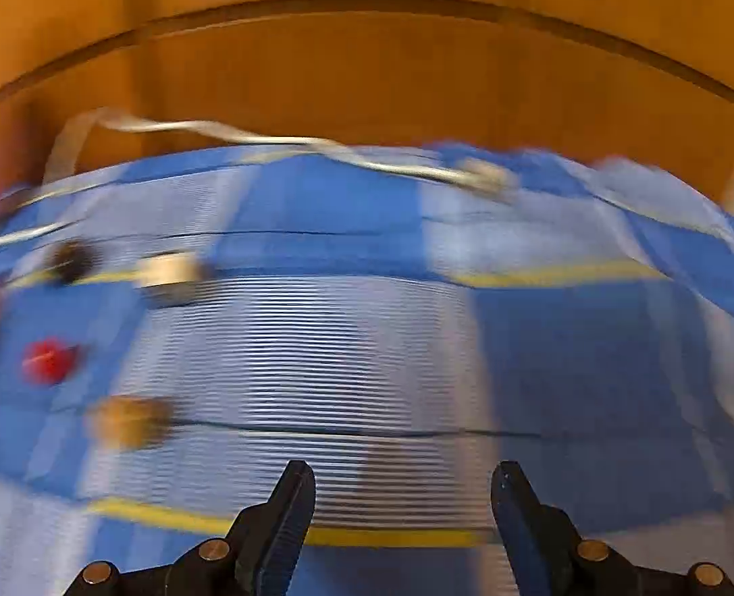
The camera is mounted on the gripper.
Input: If I'm looking through this camera, how far away is the spot at pixel (107, 158)?
Output: Approx. 17.1 inches.
Input: Find the distance between the spot at pixel (364, 428) and the spot at pixel (93, 129).
Output: Approx. 19.6 inches.
Input: What's the distance from my viewpoint to the spot at pixel (633, 381)?
Output: Approx. 7.5 inches.
Input: The spot at pixel (93, 129) vs the spot at pixel (364, 428): is the first one farther from the camera?
Output: Yes.
Input: the camera and the spot at pixel (238, 23) less than 7 inches apart?
Output: No.
